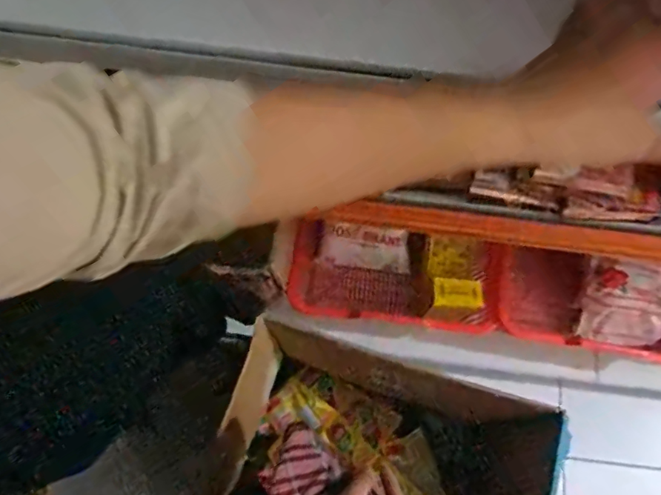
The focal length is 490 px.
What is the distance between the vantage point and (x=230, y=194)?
27.1 cm

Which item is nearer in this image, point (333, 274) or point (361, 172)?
point (361, 172)

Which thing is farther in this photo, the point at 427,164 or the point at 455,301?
the point at 455,301

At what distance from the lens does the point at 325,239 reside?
0.791 m

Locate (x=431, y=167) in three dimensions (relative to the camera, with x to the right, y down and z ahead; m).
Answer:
(0.059, -0.047, 0.285)

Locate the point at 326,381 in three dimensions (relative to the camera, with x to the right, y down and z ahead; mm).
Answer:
(-6, 206, 755)

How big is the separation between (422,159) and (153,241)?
0.521 ft

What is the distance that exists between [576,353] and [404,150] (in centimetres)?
64.6

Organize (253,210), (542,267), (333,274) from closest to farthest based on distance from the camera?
(253,210) → (542,267) → (333,274)

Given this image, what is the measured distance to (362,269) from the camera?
0.821 metres

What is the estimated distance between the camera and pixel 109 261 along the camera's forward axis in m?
0.269

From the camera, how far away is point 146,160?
9.69 inches

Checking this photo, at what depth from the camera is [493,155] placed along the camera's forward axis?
0.276 metres

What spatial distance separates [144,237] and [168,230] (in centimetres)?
1.3

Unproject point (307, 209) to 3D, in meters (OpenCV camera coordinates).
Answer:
(-0.013, -0.023, 0.291)

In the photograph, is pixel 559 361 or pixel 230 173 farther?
pixel 559 361

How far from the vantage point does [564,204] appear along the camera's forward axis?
0.482 meters

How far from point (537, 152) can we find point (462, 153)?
0.131 feet

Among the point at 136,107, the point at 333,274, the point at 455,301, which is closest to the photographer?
the point at 136,107

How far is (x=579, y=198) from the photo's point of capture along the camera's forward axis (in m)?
0.469

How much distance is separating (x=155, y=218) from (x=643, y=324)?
28.67 inches

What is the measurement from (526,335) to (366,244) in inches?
10.63

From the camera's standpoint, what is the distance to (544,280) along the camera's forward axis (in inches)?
29.71
